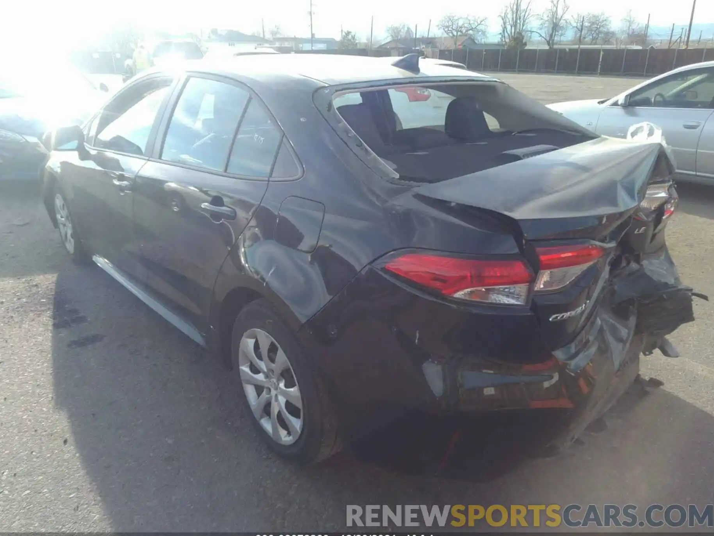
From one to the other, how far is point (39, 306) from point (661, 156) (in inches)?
160

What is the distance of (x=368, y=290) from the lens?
201 centimetres

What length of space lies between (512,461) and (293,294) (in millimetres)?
999

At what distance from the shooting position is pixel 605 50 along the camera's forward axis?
40.2 meters

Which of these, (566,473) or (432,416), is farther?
(566,473)

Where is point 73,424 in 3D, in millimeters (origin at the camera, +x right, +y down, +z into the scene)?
(-1415, 782, 2937)

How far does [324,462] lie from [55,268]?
342 centimetres

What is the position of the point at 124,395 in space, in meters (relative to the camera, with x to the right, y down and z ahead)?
(-1.25, 0.69, 3.18)

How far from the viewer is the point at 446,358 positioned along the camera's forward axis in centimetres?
191

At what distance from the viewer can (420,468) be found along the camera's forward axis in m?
2.13

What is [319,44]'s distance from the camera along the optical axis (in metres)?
72.7

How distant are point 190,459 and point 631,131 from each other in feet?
9.82

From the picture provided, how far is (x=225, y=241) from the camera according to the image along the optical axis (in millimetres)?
2653

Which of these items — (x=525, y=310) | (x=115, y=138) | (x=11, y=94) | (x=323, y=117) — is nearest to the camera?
(x=525, y=310)

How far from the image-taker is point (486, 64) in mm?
46322

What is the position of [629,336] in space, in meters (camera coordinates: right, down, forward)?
(1.08, 0.27, 2.33)

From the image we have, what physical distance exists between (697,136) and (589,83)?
82.7 feet

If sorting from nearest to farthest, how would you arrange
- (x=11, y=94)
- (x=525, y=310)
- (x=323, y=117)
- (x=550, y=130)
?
(x=525, y=310) < (x=323, y=117) < (x=550, y=130) < (x=11, y=94)

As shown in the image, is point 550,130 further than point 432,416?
Yes

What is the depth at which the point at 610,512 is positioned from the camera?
94.7 inches

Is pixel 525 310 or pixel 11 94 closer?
pixel 525 310

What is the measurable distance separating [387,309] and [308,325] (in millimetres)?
385

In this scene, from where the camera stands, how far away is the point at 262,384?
2.65 metres
